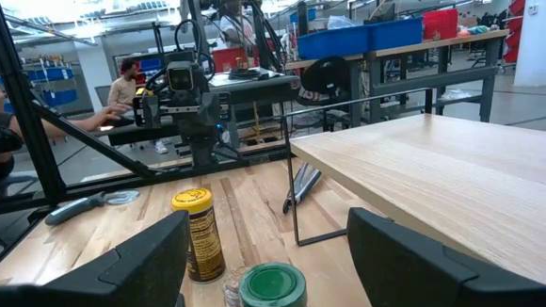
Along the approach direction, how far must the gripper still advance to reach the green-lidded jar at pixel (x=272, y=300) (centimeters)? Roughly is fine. 5 cm
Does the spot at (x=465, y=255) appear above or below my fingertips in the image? below
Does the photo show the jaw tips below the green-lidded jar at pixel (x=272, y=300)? no
